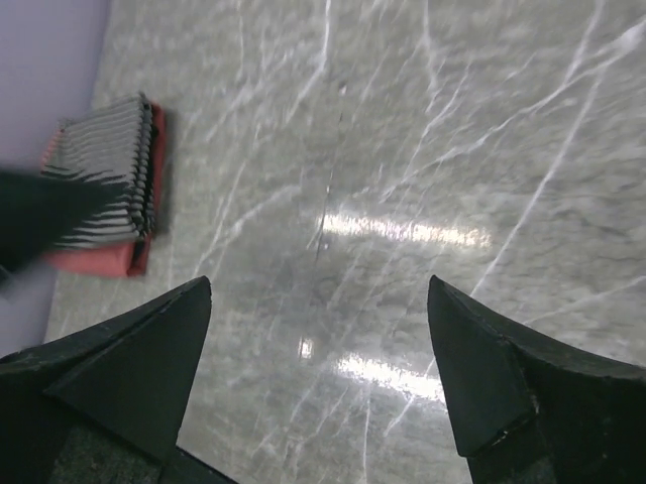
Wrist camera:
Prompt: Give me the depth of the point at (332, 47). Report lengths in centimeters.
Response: about 41.3 centimeters

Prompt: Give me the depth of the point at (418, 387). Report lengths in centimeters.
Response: about 32.1 centimeters

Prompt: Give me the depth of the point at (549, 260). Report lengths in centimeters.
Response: about 28.5 centimeters

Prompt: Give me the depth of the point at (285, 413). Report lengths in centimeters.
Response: about 38.5 centimeters

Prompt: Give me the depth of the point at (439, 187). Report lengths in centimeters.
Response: about 33.5 centimeters

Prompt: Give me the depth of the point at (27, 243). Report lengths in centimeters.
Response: about 19.4 centimeters

